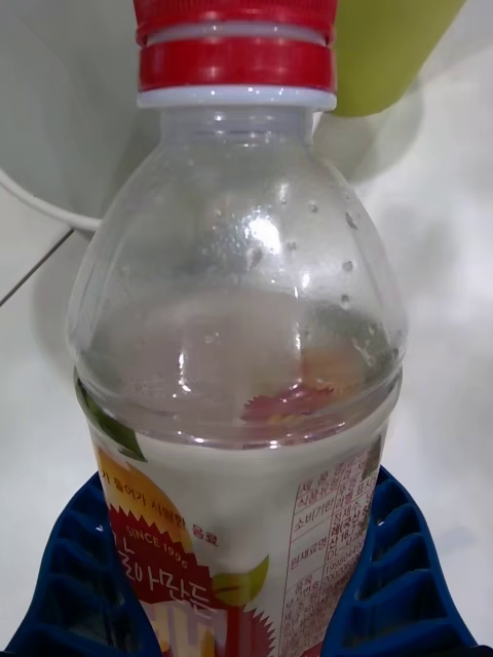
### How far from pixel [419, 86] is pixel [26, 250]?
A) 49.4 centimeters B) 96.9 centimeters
A

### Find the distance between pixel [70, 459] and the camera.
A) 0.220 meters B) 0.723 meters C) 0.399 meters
C

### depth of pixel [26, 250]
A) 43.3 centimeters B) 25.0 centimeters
A

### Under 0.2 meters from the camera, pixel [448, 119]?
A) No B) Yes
A

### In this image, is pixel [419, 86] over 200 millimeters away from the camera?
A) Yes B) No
A

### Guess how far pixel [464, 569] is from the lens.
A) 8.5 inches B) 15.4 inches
B

